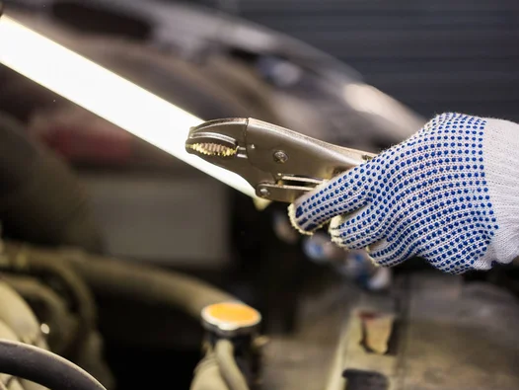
the hose located at (146, 284) real width - 4.1 centimeters
the locking pliers grip opening - 5.2 centimeters
the hose located at (146, 284)–the white knit glove located at (452, 194) distance - 53.5 centimeters
depth order the locking pliers vs the hose located at (146, 284) - farther - The hose
the round cap located at (230, 318) depth - 97.6 centimeters
the round cap located at (230, 318) longest dimension - 5.0 centimeters
camera-to-white knit glove located at (452, 194) distance - 80.0 centimeters
